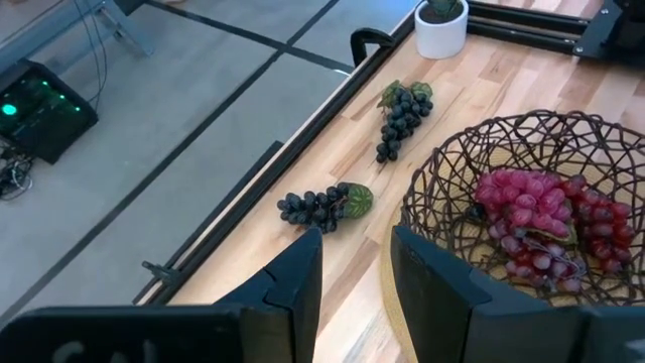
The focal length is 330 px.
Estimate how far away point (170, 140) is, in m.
2.08
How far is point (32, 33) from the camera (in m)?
2.17
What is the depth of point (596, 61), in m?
0.55
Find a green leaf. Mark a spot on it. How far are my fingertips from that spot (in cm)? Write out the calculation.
Where the fingertips would meet: at (356, 241), depth ≈ 11.0 cm
Green leaf: at (359, 202), depth ≈ 48.1 cm
Forward = object depth - fingertip depth = 48.1 - 11.0 = 37.1 cm
Right of the fingertips ≈ 3.9 cm
Down from the fingertips ≈ 0.6 cm
Total distance = √(forward² + right² + down²) = √(37.1² + 3.9² + 0.6²) = 37.3 cm
